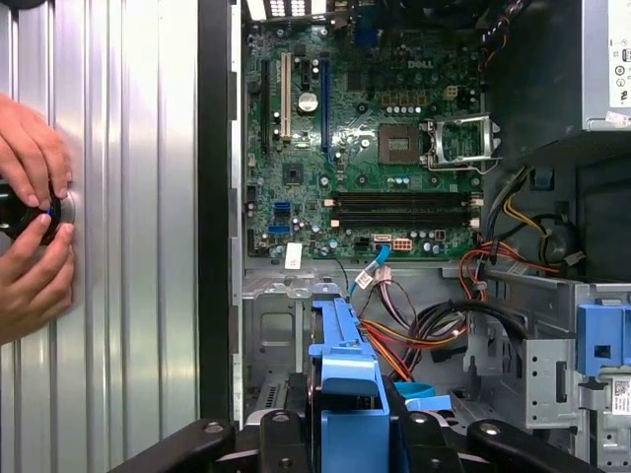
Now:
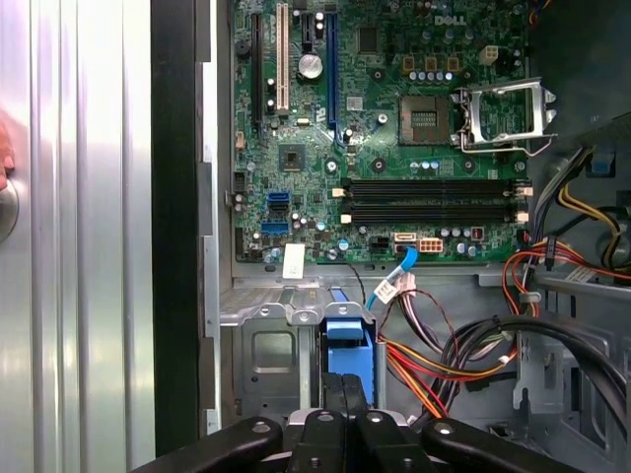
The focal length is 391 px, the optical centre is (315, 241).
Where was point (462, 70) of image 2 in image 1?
[430, 104]
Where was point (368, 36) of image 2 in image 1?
[354, 77]
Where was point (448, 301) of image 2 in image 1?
[416, 289]
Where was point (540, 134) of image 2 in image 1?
[489, 157]
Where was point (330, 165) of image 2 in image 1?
[323, 180]
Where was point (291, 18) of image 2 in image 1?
[293, 63]
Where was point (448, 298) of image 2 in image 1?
[416, 286]
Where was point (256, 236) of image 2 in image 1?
[264, 236]
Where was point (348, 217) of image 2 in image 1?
[337, 222]
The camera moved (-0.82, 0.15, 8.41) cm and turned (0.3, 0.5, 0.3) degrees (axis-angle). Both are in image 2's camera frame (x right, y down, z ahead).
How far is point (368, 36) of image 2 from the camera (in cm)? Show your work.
Match in image 1: (354, 77)
Lens distortion: small
Without the rotation = (354, 77) rotated by (-0.3, -0.5, -0.3) degrees = (350, 79)
Parallax in y = 79 - 36 = 43 px
Pixels from centre = 79 - 241 = -162 px
Depth = (focal length * move down - pixels from centre * move ahead) / parallax = (391 * 0.15 - (-162) * 8.41) / 43 = (58.65 - (-1362.42)) / 43 = 1421.07 / 43 = 33.0 cm
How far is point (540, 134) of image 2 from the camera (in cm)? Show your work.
Match in image 1: (489, 157)
Lens distortion: small
Without the rotation = (489, 157) rotated by (-0.3, -0.5, -0.3) degrees = (484, 159)
Parallax in x = 484 - 540 = -56 px
Pixels from centre = 484 - 315 = 169 px
Depth = (focal length * move right - pixels from centre * move ahead) / parallax = (391 * (-0.82) - 169 * 8.41) / (-56) = (-320.62 - 1421.29) / (-56) = -1741.91 / (-56) = 31.1 cm
